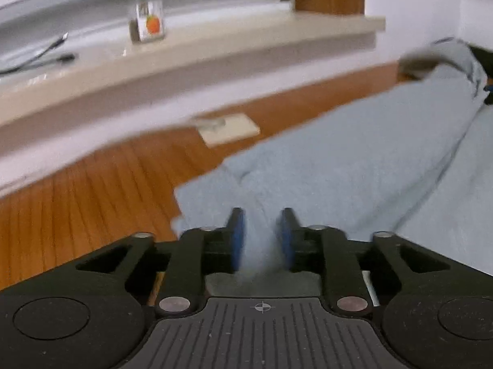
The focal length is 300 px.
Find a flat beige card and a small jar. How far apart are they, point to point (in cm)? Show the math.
Flat beige card: at (230, 128), depth: about 37.8 cm
Small jar: at (147, 21), depth: about 33.8 cm
Gap across the image: about 17.0 cm
Depth gap = 37.8 - 33.8 = 4.0 cm
Total distance = sqrt(gap across the image^2 + depth gap^2) = sqrt(17.0^2 + 4.0^2) = 17.5 cm
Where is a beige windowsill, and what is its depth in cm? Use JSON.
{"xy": [215, 55], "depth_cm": 35.3}
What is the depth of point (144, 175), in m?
0.297
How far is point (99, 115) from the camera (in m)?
0.336
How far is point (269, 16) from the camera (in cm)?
48.4
